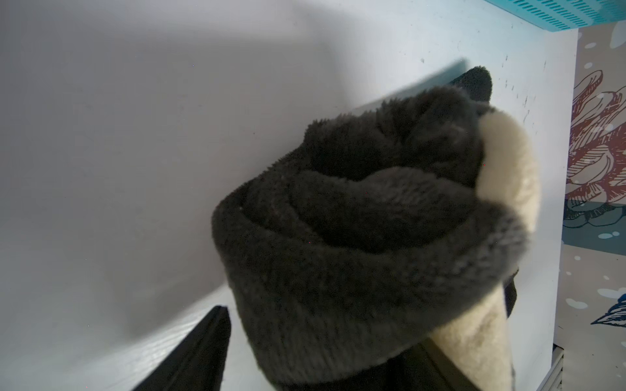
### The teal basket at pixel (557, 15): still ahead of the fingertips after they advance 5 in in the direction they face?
Yep.

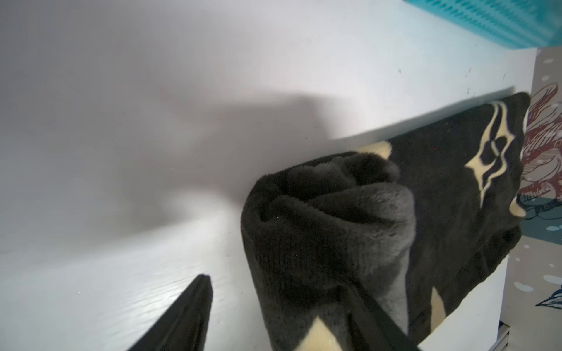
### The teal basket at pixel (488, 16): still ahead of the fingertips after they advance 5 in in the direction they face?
Yep.

